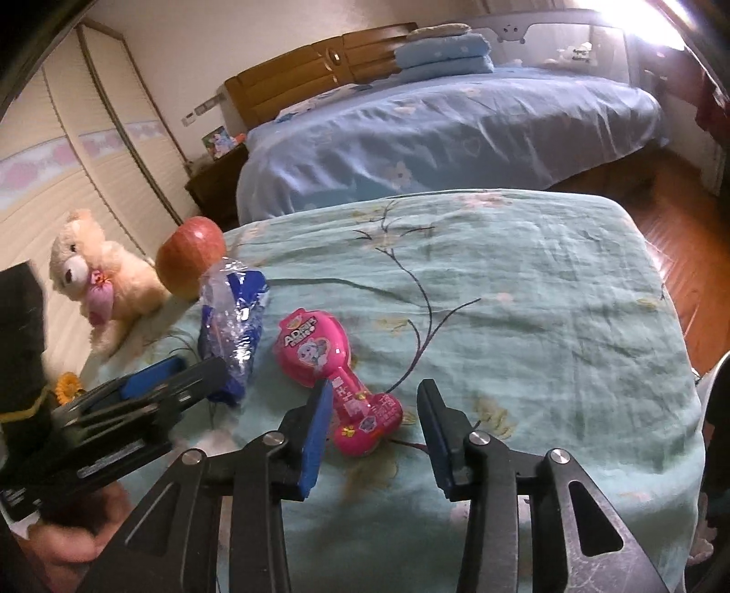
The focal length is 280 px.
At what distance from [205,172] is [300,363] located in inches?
81.77

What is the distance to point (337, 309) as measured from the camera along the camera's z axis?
0.190 m

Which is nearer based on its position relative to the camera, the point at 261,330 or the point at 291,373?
the point at 291,373

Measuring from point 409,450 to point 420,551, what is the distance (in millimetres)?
48

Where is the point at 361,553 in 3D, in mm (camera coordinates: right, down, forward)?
(-4, 104, 88)

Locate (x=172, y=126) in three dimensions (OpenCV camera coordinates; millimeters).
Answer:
(-1580, -1492, 1446)

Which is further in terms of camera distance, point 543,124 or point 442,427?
point 543,124

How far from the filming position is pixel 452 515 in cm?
8.9

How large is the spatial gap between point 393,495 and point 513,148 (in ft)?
1.812

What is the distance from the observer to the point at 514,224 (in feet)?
0.609

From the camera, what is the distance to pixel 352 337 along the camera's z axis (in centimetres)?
17.0

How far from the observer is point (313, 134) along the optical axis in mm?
386

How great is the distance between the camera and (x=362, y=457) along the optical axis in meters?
0.121

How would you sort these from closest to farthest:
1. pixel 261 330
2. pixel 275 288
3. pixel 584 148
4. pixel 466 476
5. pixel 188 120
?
pixel 466 476
pixel 261 330
pixel 275 288
pixel 584 148
pixel 188 120

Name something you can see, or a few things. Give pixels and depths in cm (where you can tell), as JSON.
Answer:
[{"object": "yellow hair tie", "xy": [69, 386]}, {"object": "pink sweet packet", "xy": [315, 351], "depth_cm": 15.1}, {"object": "cream teddy bear", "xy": [96, 278]}, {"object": "red-yellow apple", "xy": [192, 251], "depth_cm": 23.8}]

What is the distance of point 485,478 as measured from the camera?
0.185 ft

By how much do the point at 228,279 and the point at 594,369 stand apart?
0.232 metres

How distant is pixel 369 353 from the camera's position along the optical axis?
159 mm
